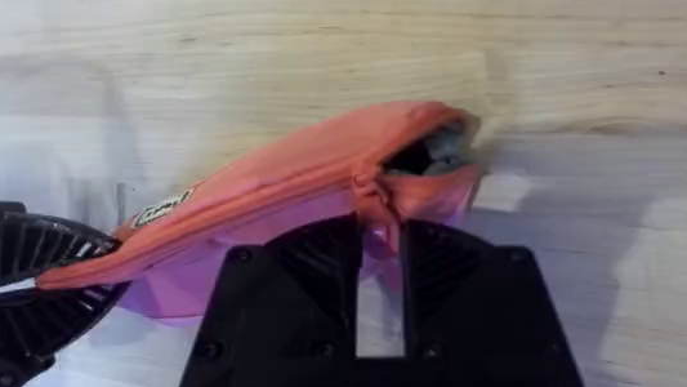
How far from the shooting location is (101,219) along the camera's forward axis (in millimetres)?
350

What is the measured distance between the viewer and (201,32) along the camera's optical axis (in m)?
0.324

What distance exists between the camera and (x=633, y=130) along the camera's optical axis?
0.232 m

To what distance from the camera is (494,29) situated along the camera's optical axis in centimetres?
25.7

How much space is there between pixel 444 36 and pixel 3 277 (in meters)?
0.254

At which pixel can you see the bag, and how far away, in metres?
(267,190), 0.208 metres

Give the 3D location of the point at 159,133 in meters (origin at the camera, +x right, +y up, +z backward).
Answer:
(-0.127, 0.042, -0.334)

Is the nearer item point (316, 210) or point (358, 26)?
point (316, 210)

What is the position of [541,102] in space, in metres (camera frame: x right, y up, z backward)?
(0.107, 0.049, -0.247)

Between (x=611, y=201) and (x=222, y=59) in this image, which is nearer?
(x=611, y=201)

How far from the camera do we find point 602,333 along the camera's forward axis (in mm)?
236

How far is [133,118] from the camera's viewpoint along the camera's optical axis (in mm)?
343

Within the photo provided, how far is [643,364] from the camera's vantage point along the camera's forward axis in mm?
230

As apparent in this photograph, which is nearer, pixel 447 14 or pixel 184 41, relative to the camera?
pixel 447 14

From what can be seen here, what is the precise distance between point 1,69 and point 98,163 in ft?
0.410

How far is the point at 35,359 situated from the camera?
22.9cm

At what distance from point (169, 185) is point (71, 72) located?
0.403 ft

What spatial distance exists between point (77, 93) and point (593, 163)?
0.353m
